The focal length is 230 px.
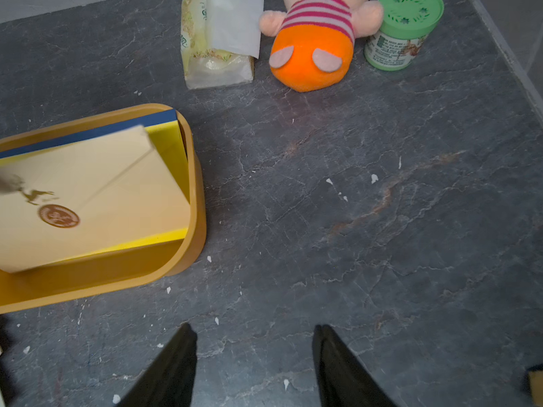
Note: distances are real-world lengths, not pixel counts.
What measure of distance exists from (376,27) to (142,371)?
391mm

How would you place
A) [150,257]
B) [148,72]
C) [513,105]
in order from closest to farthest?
[150,257] < [513,105] < [148,72]

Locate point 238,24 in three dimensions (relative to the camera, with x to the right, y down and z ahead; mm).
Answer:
(-42, -205, 278)

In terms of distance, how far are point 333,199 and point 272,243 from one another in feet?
0.262

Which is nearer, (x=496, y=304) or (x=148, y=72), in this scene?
(x=496, y=304)

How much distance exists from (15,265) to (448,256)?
43.2cm

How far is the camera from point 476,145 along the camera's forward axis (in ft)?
0.861

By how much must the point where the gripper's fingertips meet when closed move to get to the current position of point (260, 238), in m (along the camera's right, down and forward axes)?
(-0.007, -0.016, 0.147)

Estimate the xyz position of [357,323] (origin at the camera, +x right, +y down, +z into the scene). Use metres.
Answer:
(0.078, 0.103, 0.215)

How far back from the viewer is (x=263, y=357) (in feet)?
0.684

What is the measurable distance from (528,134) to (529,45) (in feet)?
0.427

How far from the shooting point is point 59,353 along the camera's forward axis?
21.7cm

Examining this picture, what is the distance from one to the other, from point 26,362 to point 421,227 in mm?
418

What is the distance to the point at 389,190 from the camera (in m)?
0.251

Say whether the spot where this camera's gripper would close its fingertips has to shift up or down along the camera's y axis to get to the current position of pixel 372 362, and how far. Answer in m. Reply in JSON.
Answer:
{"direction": "down", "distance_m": 0.079}

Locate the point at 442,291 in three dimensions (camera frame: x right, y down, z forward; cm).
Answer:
(15.7, 7.6, 22.0)

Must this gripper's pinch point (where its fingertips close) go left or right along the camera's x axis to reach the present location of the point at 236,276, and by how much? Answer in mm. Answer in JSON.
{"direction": "left", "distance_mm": 32}

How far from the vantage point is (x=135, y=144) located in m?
0.169

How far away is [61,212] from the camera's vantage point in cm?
19.2

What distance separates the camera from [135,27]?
354 mm

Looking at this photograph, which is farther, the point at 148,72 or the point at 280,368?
the point at 148,72

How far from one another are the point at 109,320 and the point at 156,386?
21.6 cm

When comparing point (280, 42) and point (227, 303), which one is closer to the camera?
point (227, 303)

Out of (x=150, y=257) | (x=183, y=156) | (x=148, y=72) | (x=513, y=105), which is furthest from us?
(x=148, y=72)

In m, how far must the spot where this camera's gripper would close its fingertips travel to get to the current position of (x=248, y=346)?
0.139

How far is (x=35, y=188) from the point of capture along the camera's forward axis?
17.5cm

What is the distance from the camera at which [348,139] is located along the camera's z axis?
0.272 meters
